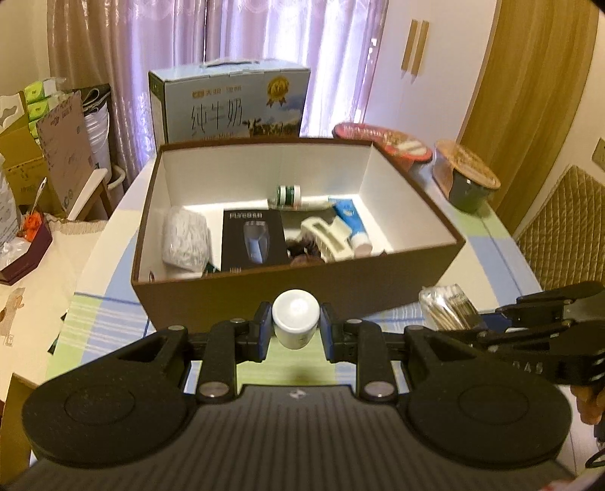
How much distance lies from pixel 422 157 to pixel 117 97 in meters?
1.435

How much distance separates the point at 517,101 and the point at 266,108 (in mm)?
695

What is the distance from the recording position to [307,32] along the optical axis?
41.14 inches

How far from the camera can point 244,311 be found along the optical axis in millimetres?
249

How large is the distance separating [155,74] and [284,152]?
0.824 feet

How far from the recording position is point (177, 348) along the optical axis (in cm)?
7.9

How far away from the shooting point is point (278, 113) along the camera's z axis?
479 mm

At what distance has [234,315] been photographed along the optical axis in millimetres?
250

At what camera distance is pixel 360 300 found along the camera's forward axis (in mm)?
297

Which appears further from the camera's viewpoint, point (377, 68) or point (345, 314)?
point (377, 68)

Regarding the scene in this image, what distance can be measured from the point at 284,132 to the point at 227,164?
0.574 ft

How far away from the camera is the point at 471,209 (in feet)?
1.716

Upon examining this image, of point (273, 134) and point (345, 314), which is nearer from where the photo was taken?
point (345, 314)

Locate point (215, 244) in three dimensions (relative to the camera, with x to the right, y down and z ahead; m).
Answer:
(-0.114, 0.006, 0.386)

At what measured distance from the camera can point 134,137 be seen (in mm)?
1283

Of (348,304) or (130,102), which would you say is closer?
(348,304)

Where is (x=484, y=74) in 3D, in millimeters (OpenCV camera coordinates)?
(467, -415, 494)

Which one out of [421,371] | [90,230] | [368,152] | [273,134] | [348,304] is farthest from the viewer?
[90,230]

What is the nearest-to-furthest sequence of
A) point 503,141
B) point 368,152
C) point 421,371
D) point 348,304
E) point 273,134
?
point 421,371 < point 348,304 < point 368,152 < point 273,134 < point 503,141

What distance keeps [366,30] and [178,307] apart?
4.564ft

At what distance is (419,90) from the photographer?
81.3 cm

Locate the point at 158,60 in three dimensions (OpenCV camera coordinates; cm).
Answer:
(-68.6, -89.3, 106.2)

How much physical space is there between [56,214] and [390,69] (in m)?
1.482
